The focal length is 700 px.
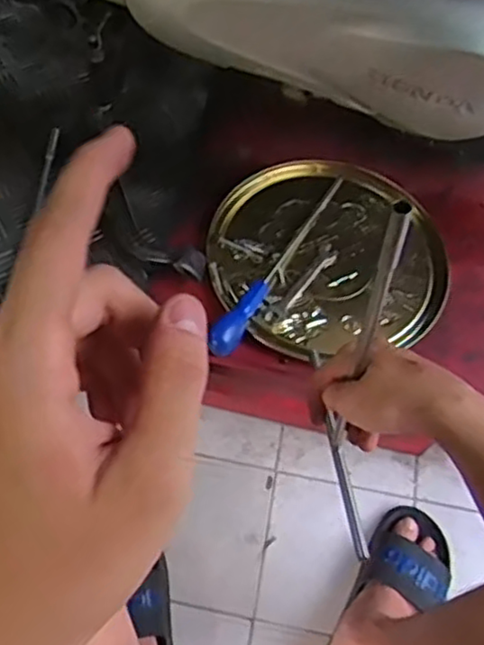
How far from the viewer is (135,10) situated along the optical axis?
23.01 inches

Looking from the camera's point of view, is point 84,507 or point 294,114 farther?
point 294,114

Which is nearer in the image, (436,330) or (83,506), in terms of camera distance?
(83,506)

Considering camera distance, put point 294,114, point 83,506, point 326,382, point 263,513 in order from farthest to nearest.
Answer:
point 263,513, point 294,114, point 326,382, point 83,506

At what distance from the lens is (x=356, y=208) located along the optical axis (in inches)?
31.75

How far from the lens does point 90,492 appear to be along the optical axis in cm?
18.7

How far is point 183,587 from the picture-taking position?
0.902 metres

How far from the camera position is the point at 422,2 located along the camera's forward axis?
1.678 ft

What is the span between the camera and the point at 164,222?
784 mm

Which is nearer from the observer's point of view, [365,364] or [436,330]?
[365,364]

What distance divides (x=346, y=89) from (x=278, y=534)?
611 millimetres

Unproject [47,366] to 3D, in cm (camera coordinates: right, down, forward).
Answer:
(-5.2, 1.2, 18.4)

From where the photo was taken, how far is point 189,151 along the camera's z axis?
84.3 centimetres

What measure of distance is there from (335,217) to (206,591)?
1.648 feet

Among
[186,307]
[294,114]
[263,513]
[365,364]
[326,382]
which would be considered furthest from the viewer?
[263,513]

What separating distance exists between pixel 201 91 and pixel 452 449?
22.34 inches

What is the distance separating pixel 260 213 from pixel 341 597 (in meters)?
0.516

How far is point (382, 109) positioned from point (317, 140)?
0.269 metres

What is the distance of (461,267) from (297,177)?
0.216 metres

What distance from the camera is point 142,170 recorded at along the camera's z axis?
808 millimetres

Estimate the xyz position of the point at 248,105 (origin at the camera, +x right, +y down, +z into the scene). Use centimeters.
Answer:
(0.7, -26.6, 85.6)

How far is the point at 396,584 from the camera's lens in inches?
34.37

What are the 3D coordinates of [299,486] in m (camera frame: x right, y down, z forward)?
(0.080, 0.231, 0.986)
